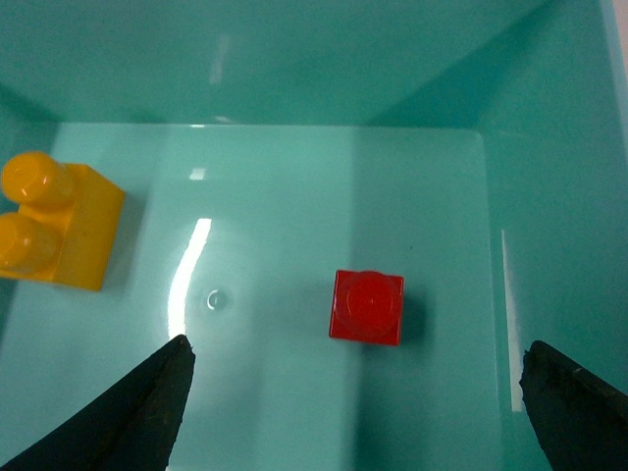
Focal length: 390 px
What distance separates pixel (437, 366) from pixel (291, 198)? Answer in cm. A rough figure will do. 12 cm
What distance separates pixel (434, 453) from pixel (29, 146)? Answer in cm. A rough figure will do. 29 cm
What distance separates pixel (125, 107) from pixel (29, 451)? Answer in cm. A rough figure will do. 22 cm
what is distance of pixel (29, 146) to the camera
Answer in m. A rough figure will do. 0.25 m
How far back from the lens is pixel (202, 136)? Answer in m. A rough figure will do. 0.24 m
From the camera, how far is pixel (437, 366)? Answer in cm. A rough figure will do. 20 cm
